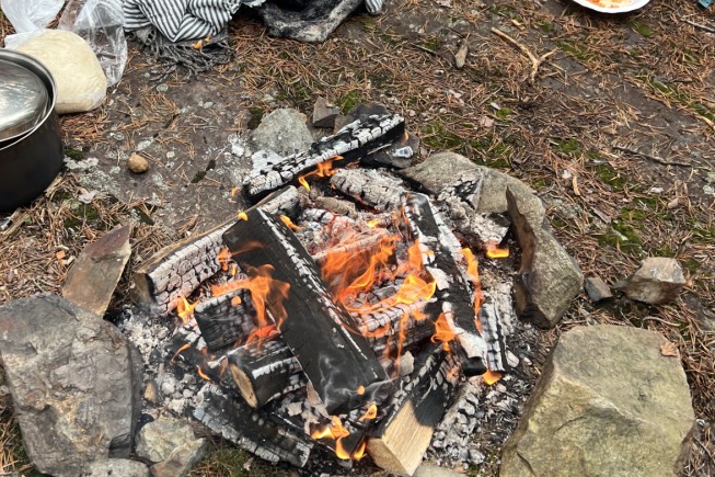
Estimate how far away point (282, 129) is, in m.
3.148
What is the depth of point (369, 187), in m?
2.869
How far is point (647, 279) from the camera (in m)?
2.652
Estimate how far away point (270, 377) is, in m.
2.236
